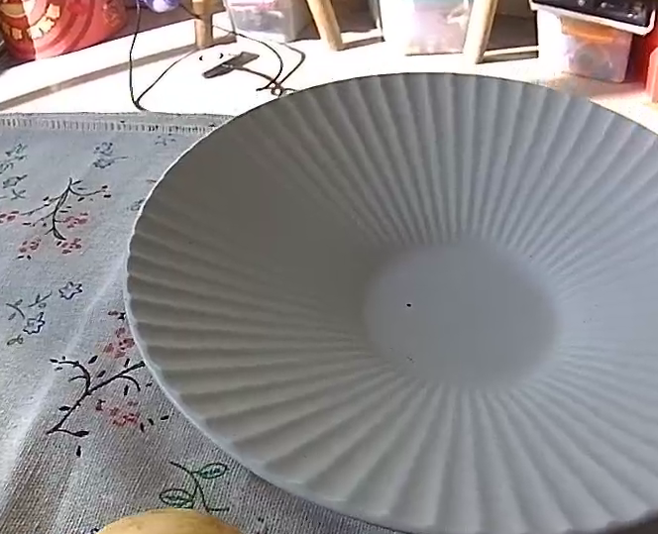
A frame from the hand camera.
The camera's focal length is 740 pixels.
Question: Depth reading at the white plate at (458,325)? Answer in inches.
Answer: 9.6 inches

Question: the depth at the point at (250,162)? Answer in inches.
Answer: 10.6 inches

Question: Between the white plate at (458,325) and the point at (217,263), how far is it? Answer in inches.
Answer: 3.2 inches

Question: Depth-wise, how much farther is the point at (399,280) than the point at (252,366)? Answer in inches.
Answer: 2.3 inches

Question: Is the point at (355,313) less than 5.6 inches away from where the picture was taken?
Answer: nope

Question: is the camera less than 20 inches away from the point at (226,131)
Answer: yep

Question: Give me the direct distance from the point at (252,366) to the point at (355,313). Answer in inches.
Answer: 2.1 inches

Question: From where this photo was taken, how far away is the point at (57,352)? Answer in inches.
Answer: 9.4 inches

